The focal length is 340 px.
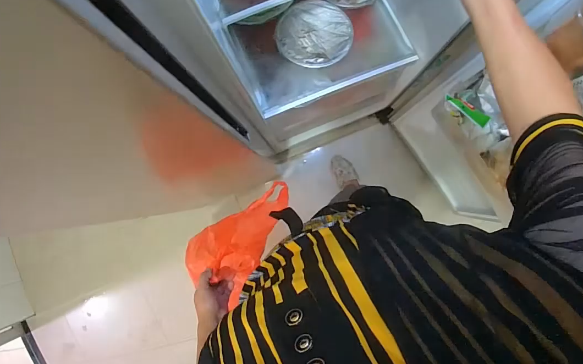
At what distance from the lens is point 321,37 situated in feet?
2.520

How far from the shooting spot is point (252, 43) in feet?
2.918

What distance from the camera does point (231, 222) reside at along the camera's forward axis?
0.853 meters

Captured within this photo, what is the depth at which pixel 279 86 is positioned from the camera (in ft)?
2.861

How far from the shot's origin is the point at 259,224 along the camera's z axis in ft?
2.778

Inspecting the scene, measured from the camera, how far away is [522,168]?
0.274m
